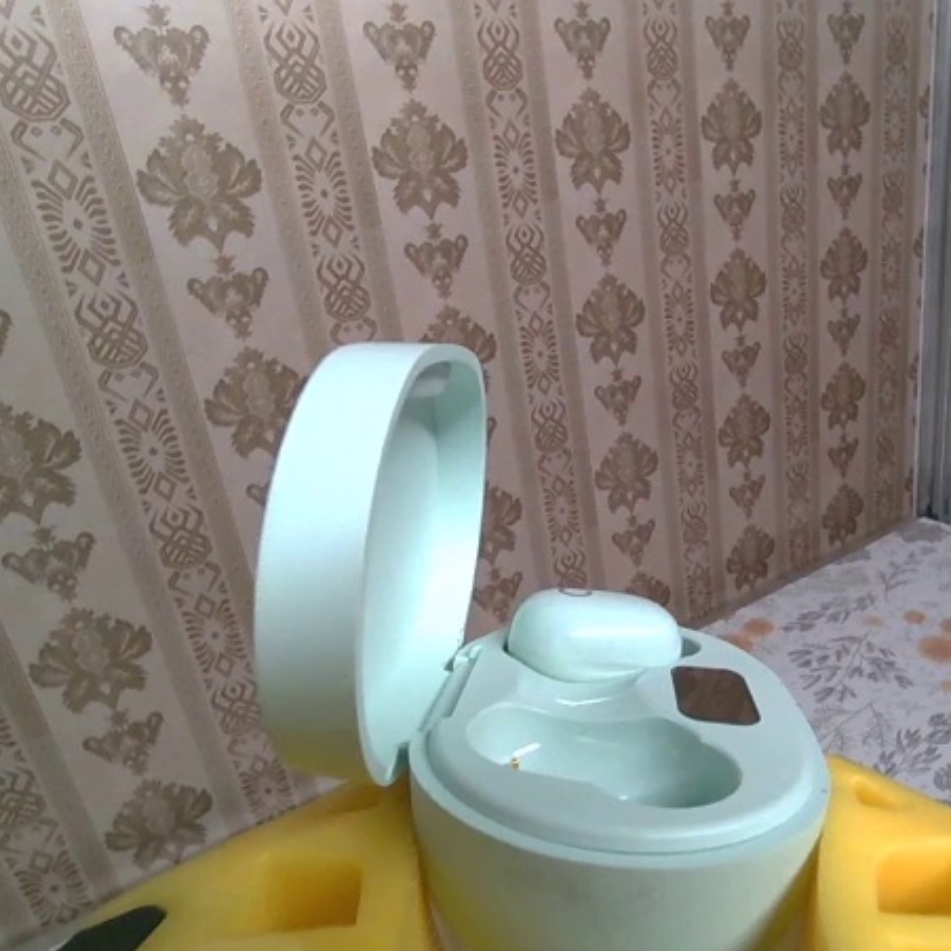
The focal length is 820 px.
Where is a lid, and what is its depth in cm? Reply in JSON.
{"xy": [393, 599], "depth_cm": 9.3}
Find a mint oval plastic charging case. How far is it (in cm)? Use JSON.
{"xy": [618, 831], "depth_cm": 6.0}
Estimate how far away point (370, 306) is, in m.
0.566
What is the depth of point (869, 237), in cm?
82.3
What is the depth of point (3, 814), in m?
0.519
